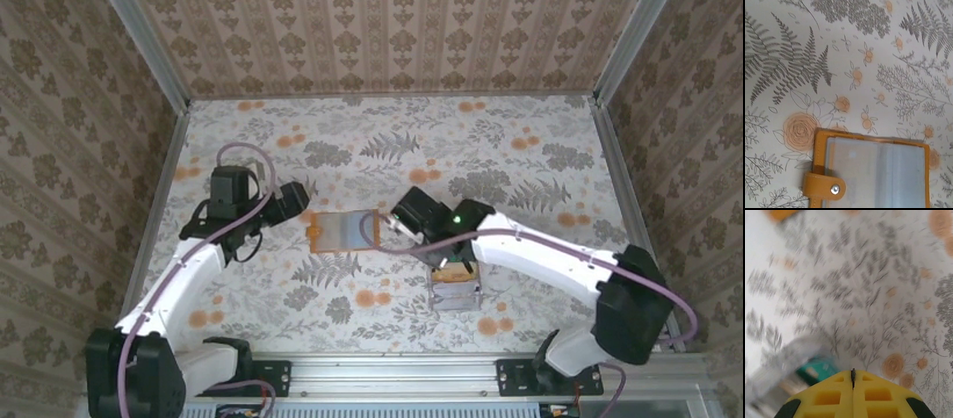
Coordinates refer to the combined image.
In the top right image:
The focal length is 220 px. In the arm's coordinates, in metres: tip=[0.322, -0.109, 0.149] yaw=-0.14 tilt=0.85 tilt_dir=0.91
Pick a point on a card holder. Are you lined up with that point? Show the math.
Card holder: pixel (871, 187)
Going straight down, the gripper lands at: (776, 182)
Error right in the image ≈ 0.099 m
Error up in the image ≈ -0.008 m
Image right, in the arm's axes = (cos(yaw), sin(yaw)) = (cos(-0.14), sin(-0.14)) = (0.990, -0.140)
Image up, in the arm's axes = (-sin(yaw), cos(yaw)) = (0.140, 0.990)
Move = error right * image right + error up * image up = 0.099 * (0.990, -0.140) + (-0.008) * (0.140, 0.990) = (0.097, -0.022) m
Goal = tip + move = (0.322, -0.109) + (0.097, -0.022) = (0.419, -0.131) m
Length of the move = sqrt(0.097^2 + (-0.022)^2) = 0.099 m
Lined up (within 0.02 m)? 0.099 >= 0.02, so no
